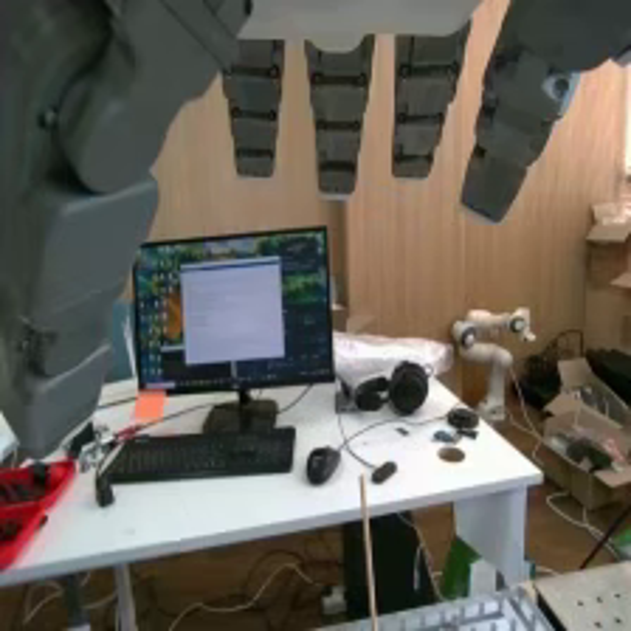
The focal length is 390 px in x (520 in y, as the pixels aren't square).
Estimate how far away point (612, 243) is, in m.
2.842
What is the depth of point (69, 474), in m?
0.866
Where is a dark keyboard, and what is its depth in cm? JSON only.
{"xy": [142, 457], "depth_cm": 92.8}
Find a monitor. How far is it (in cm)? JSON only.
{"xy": [240, 314], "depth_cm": 105.1}
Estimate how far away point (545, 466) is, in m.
2.255
